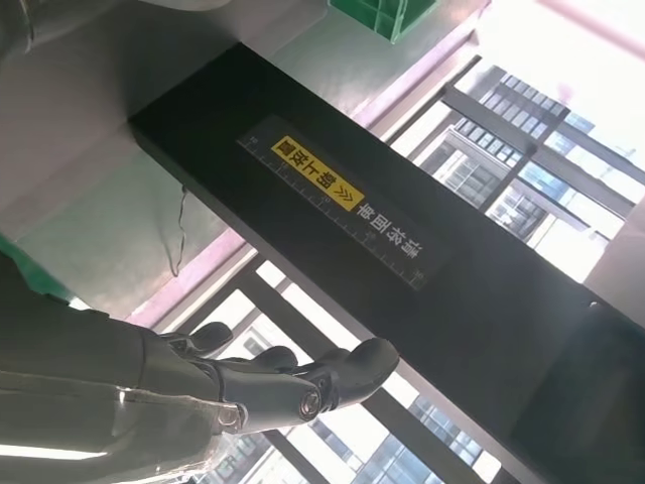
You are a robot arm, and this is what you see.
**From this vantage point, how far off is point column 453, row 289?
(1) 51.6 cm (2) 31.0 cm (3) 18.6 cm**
2

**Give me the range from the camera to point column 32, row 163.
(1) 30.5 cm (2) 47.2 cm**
1

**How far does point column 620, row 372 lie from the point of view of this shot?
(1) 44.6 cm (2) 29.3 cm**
2

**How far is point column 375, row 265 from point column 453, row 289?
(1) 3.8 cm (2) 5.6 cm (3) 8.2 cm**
2

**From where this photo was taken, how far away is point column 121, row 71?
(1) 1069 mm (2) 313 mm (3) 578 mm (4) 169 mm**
2

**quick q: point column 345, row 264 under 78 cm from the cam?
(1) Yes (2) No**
1

